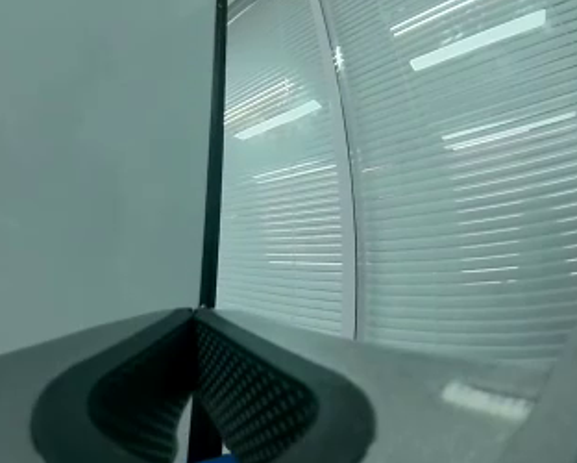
In this picture, how far from the camera is the point at (296, 171)?
around 0.751 m
From the camera's viewpoint, is the point at (8, 154) closer in than the point at (333, 143)?
yep
I'd like to know which is nearer the camera: the point at (161, 126) or the point at (441, 139).
the point at (161, 126)
